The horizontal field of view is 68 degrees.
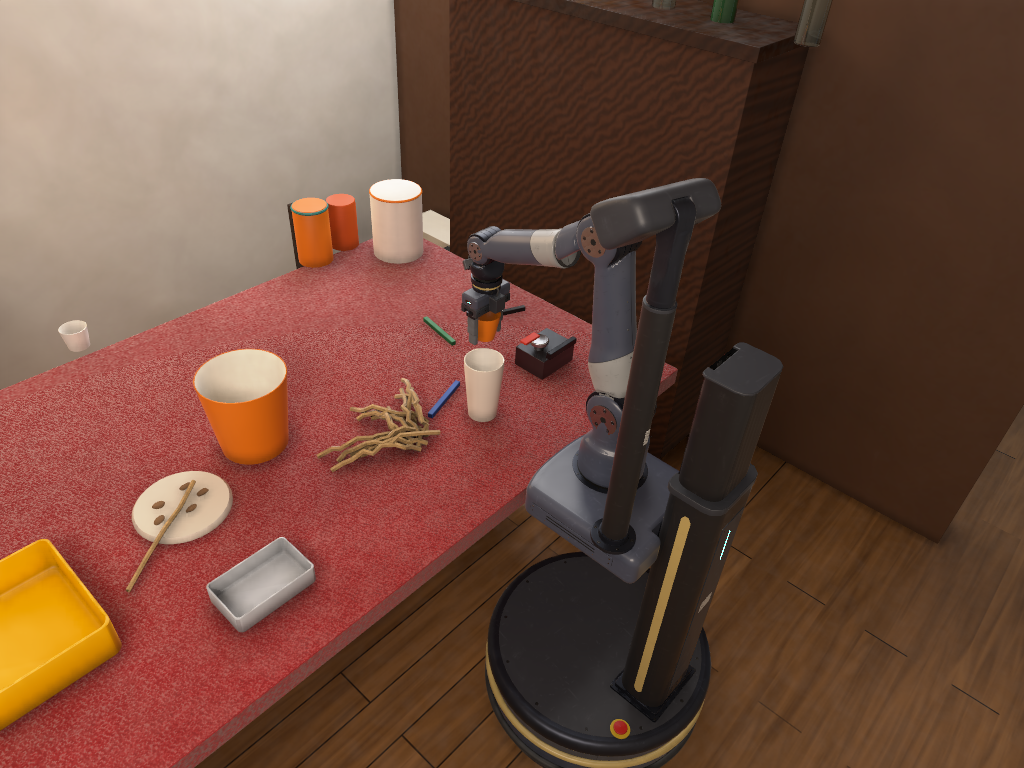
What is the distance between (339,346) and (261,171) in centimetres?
142.8

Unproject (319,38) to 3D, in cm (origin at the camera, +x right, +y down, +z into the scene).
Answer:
(-78.2, -140.3, 305.6)

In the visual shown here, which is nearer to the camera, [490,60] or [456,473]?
[456,473]

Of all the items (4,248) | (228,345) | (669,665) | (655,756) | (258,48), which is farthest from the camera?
(258,48)

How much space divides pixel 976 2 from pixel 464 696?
2.241m

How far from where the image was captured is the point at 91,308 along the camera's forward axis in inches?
112.42

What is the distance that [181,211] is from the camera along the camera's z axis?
2949 millimetres

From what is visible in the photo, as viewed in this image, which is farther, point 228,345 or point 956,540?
point 956,540

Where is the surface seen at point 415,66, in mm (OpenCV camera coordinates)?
(-426, -1403, 3325)

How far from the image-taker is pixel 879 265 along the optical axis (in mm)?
2325

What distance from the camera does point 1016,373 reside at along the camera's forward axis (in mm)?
2193

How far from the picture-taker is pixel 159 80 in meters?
2.664

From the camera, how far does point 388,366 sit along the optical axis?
2.021 m

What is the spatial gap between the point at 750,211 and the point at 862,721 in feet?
5.060

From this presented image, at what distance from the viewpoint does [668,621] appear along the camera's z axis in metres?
1.599

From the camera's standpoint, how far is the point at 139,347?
203.3 cm

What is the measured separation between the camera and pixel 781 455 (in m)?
2.900

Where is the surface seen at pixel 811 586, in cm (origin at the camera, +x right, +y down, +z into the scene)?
(97.3, 65.8, 244.4)

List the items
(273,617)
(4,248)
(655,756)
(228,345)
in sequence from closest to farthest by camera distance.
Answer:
(273,617) → (655,756) → (228,345) → (4,248)

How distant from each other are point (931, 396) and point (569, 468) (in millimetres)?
1442

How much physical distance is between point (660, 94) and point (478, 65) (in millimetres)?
744

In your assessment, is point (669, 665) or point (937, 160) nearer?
point (669, 665)

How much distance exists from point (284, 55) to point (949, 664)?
315.6 centimetres
